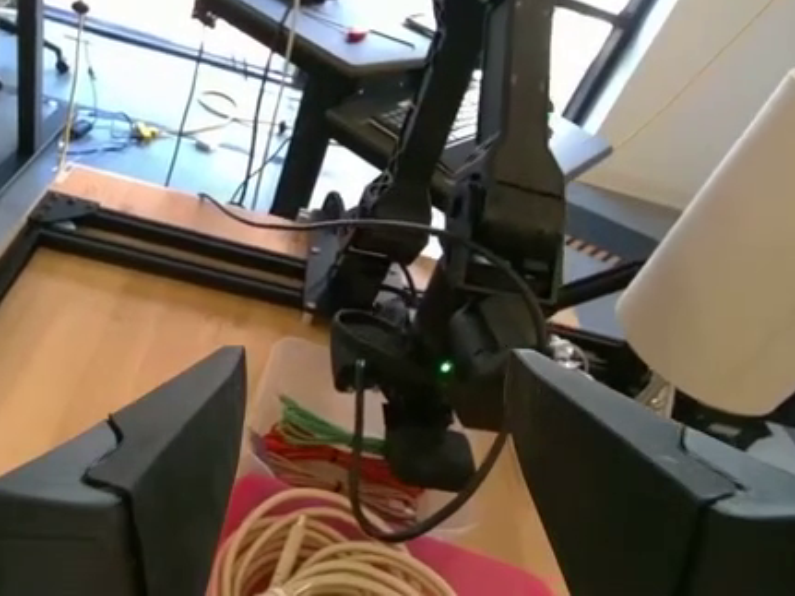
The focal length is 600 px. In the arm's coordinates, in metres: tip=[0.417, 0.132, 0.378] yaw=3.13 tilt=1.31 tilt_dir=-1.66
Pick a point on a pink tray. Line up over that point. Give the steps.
Pink tray: pixel (450, 558)
Where the gripper would land: below the picture
Error right in the picture ≈ 0.179 m
Error up in the picture ≈ 0.158 m
Picture right, in the arm's axes = (cos(yaw), sin(yaw)) = (cos(3.13), sin(3.13)) = (-1.000, 0.012)
Picture up, in the arm's axes = (-sin(yaw), cos(yaw)) = (-0.012, -1.000)
Move = error right × picture right + error up × picture up = 0.179 × (-1.000, 0.012) + 0.158 × (-0.012, -1.000) = (-0.181, -0.156) m
New position = tip + move = (0.417, 0.132) + (-0.181, -0.156) = (0.236, -0.024) m
Distance to move = √((-0.181)² + (-0.156)²) = 0.239 m
Lined up before the move (within 0.02 m)? 0.239 ≥ 0.02, so no
